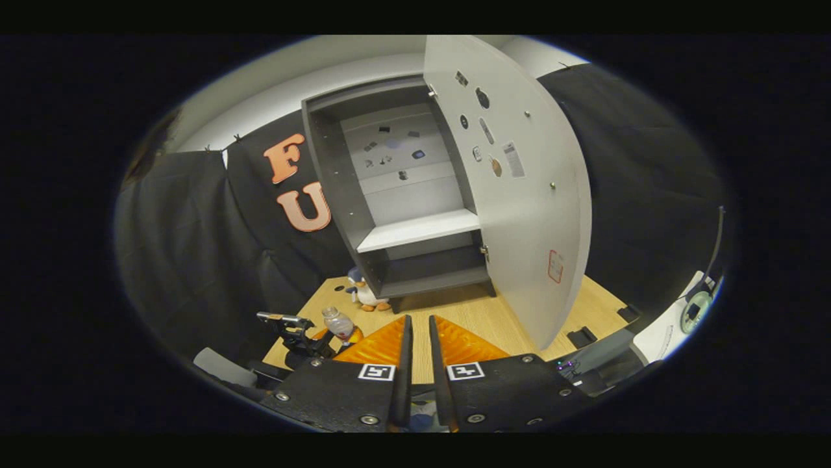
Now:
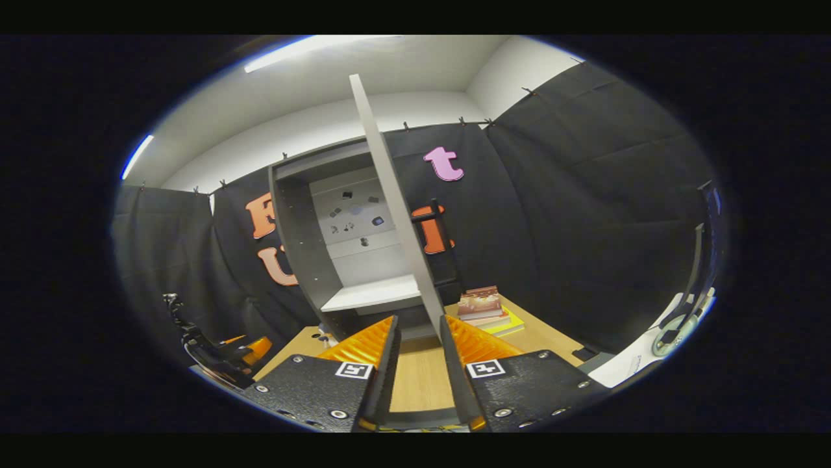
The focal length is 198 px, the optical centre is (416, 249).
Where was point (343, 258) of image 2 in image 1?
[377, 193]
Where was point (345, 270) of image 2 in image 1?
[379, 207]
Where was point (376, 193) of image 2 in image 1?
[418, 128]
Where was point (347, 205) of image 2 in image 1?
[384, 139]
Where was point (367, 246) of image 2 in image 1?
[406, 179]
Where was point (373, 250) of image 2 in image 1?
[412, 184]
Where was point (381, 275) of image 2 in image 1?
[419, 214]
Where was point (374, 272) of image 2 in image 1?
[412, 209]
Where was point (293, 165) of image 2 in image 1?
[330, 98]
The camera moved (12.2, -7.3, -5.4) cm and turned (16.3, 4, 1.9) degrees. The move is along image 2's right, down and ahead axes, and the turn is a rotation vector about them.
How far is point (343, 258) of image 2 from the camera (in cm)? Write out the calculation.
Same point in image 1: (377, 193)
Lens distortion: too large to triangulate
Depth by eye: about 91.3 cm
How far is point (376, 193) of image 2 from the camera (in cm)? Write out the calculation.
Same point in image 1: (418, 128)
Lens distortion: too large to triangulate
Depth by eye: about 91.0 cm
